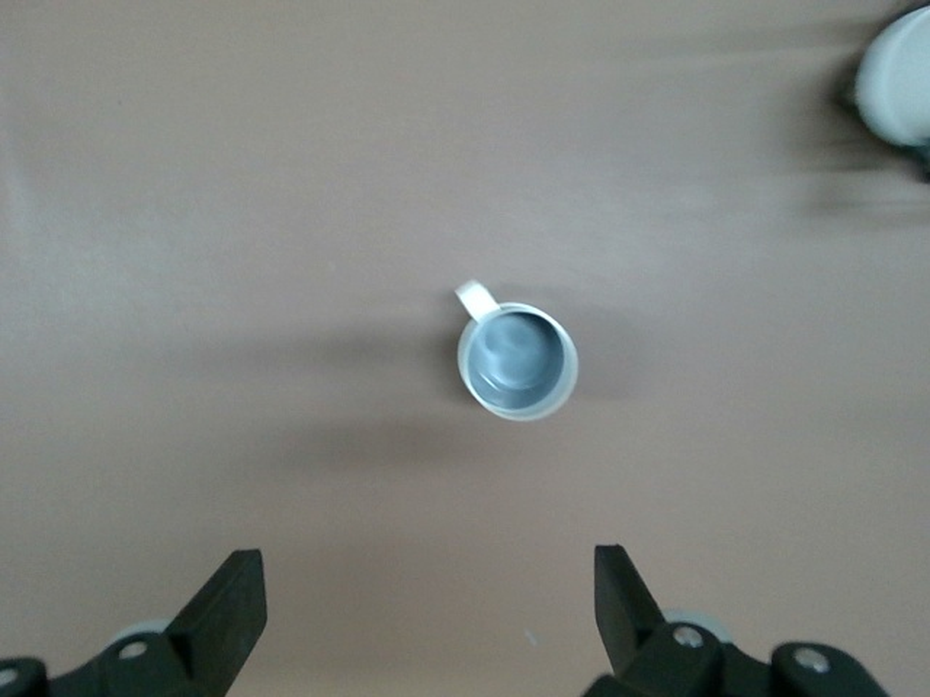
Q: In this picture, how far from the camera is the cup at [518, 362]? Answer in a sentence.
A: From the viewpoint of this photo, the cup at [518, 362] is 496mm away.
Q: I'm the arm. In my wrist camera, how far is the cup at [518, 362] above or below where I'm pointing? Answer in a sentence.
A: In the gripper's frame, the cup at [518, 362] sits relative to its pointing line, up or down, at 11mm up.
Q: sideways move needed to align with the cup at [518, 362]? Answer in a sentence.
A: I need to move sideways to line up with the cup at [518, 362], and the move is 57mm to the right.
